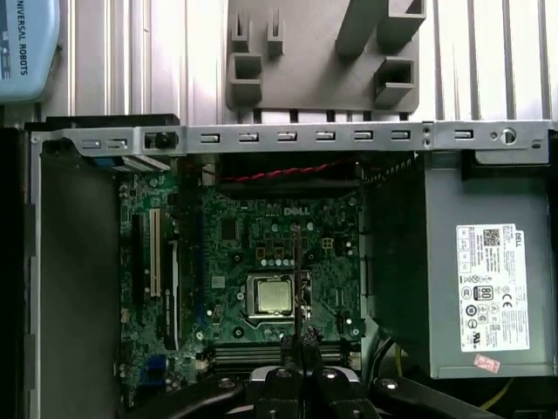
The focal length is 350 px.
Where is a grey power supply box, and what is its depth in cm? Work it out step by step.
Position in the image: (467, 307)
Edges: (462, 180), (462, 377)
Size in pixels = 377 - 180 = 197 px
True size ~ 12.1 cm
Depth = focal length * true size / size in pixels = 350 * 12.1 / 197 = 21.5 cm
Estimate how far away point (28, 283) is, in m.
0.199
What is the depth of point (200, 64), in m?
0.372
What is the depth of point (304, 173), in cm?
20.9
